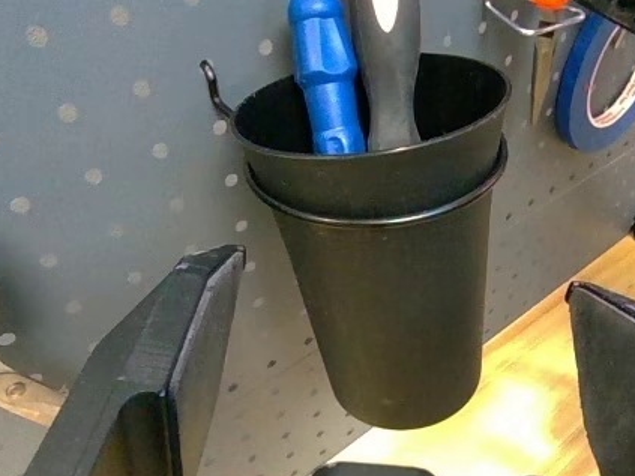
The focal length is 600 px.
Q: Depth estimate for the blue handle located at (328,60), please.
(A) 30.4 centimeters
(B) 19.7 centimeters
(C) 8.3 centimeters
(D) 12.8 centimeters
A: (B) 19.7 centimeters
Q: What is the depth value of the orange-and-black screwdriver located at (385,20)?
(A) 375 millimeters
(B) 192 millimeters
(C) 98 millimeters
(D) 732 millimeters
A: (B) 192 millimeters
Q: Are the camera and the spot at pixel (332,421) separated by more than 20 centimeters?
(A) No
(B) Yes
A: (B) Yes
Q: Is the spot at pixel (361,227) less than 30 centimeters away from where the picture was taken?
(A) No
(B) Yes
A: (B) Yes
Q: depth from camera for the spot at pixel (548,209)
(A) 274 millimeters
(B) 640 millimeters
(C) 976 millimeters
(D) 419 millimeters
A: (D) 419 millimeters
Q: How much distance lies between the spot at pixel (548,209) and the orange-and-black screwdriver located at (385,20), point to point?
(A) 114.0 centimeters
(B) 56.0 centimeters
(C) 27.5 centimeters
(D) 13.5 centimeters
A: (C) 27.5 centimeters
